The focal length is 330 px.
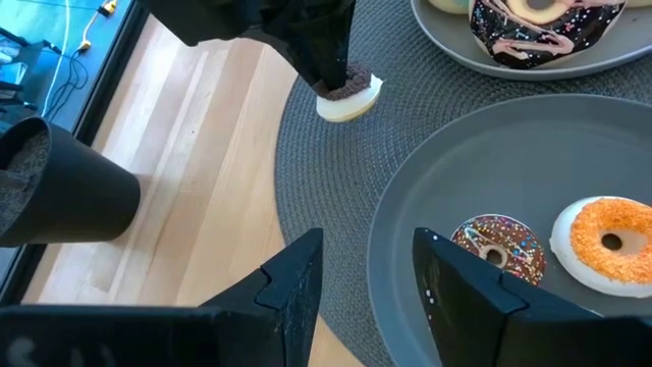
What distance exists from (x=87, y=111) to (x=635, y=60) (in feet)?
1.849

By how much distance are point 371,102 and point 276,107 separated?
4.29 inches

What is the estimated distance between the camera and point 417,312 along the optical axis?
0.198m

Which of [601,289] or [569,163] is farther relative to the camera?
[569,163]

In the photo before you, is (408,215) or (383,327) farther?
(408,215)

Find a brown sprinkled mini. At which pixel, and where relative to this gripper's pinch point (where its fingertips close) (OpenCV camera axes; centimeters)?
(500,245), offset (8.5, 1.3, 7.2)

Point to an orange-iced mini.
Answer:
(609, 243)

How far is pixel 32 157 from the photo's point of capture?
0.310 metres

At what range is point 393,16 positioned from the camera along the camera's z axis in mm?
284

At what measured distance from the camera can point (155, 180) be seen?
1.131 ft

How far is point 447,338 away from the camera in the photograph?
8.2 centimetres

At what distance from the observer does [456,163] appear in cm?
21.7

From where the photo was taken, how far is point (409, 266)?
0.209 metres

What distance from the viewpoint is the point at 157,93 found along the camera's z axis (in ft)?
1.302

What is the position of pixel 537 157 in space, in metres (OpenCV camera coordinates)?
(0.127, -0.018, 0.200)

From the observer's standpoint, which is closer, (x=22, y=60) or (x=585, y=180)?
(x=585, y=180)

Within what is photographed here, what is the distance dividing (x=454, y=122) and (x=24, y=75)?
4541 millimetres

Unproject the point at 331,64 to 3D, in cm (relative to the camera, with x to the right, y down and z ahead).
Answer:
(0.2, -8.1, 21.8)

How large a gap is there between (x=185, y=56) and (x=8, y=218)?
241mm
